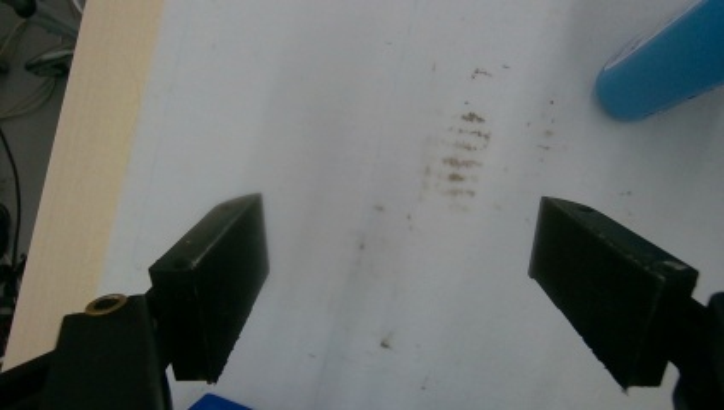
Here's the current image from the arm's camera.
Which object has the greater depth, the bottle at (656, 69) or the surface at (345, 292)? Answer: the surface at (345, 292)
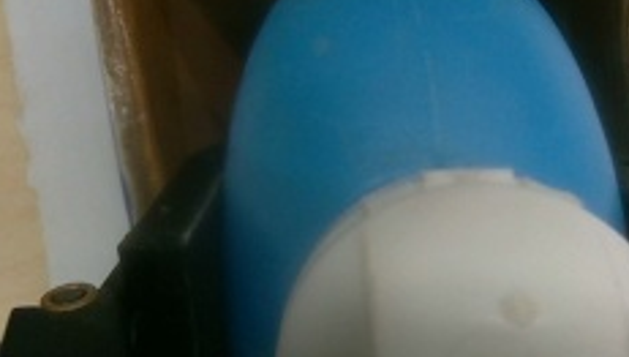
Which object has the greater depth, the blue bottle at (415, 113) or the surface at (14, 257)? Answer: the surface at (14, 257)
